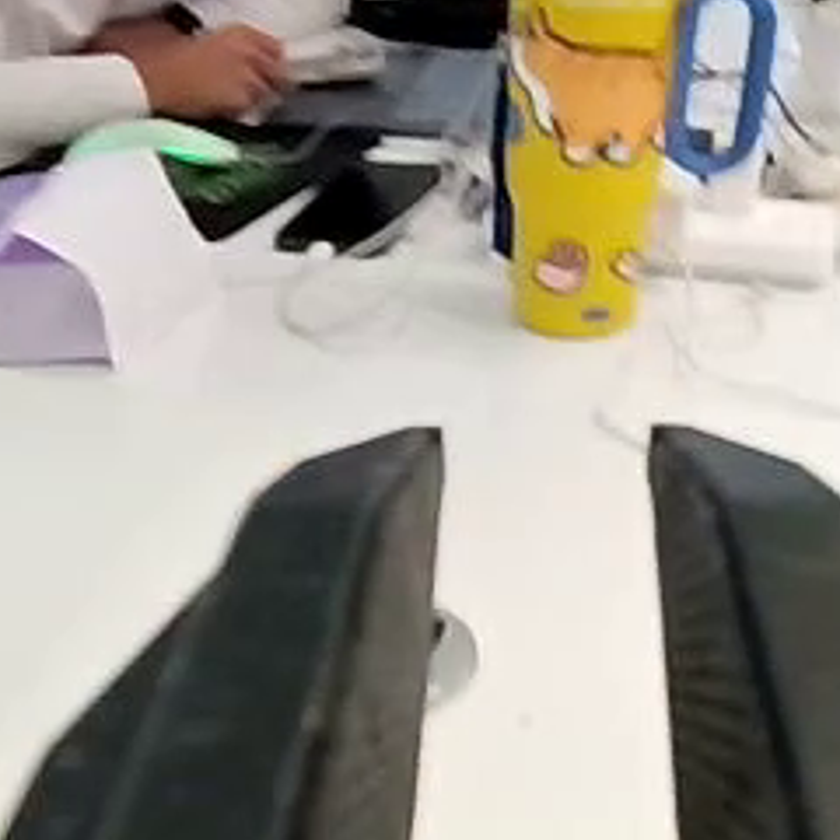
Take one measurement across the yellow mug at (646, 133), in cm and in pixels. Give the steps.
True size ≈ 13.6 cm
Endpoints: (507, 122), (758, 143)
Apparent size = √((758 − 507)² + (143 − 122)²) = 252 px
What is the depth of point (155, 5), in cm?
117.7
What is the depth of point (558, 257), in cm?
55.6
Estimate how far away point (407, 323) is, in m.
0.601
